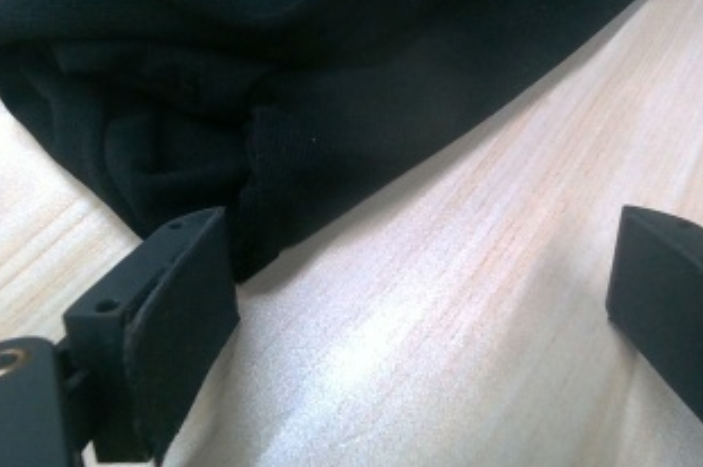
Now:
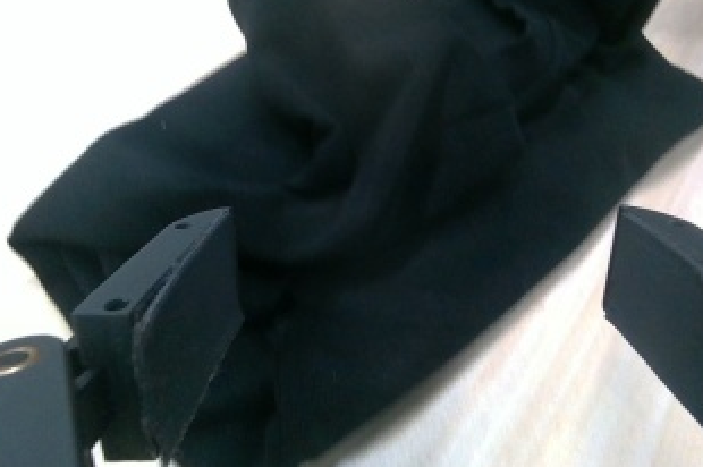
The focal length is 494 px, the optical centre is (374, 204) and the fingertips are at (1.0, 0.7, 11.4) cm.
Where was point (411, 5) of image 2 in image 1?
out of view
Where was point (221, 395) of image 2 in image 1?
[192, 174]
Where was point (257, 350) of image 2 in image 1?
[232, 137]
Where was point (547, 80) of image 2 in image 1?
out of view
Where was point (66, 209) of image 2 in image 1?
[17, 7]
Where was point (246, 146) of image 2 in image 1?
out of view
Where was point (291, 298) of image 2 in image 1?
[268, 91]
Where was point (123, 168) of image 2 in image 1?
out of view
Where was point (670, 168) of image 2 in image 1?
out of view
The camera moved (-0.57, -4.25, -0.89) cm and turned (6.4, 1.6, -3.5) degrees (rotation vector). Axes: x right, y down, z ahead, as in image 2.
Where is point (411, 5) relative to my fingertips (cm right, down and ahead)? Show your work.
Same point in image 1: out of view, so can't triangulate
Depth by eye ≈ 14.9 cm
Right of the camera = (x - centre x) * depth / focal length = (411 - 374) * 14.9 / 494 = 1.1 cm
Down from the camera = (y - centre y) * depth / focal length = (5 - 204) * 14.9 / 494 = -6.0 cm
Offset = (right, down, depth) - fingertips = (1.1, -6.0, 14.9) - (1.0, 0.7, 11.4) = (0.1, -6.7, 3.5) cm
Between the fingers? no
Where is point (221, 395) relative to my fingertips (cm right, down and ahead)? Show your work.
Same point in image 1: (192, 174)
Lens distortion: small
Without the rotation = (192, 174) rotated by (-6.4, -1.6, 3.5) degrees = (177, 218)
Shift in y = 218 - 395 = -177 px
Pixels from centre = 218 - 204 = 14 px
Depth = (focal length * move down - pixels from centre * move ahead) / shift = (494 * (-4.25) - 14 * (-0.89)) / (-177) = (-2099.5 - (-12.46)) / (-177) = -2087.04 / (-177) = 11.8 cm
Right of the camera = (x - centre x) * depth / focal length = (221 - 374) * 11.8 / 494 = -3.7 cm
Down from the camera = (y - centre y) * depth / focal length = (395 - 204) * 11.8 / 494 = 4.6 cm
Offset = (right, down, depth) - fingertips = (-3.7, 4.6, 11.8) - (1.0, 0.7, 11.4) = (-4.7, 3.9, 0.4) cm
Between the fingers? no
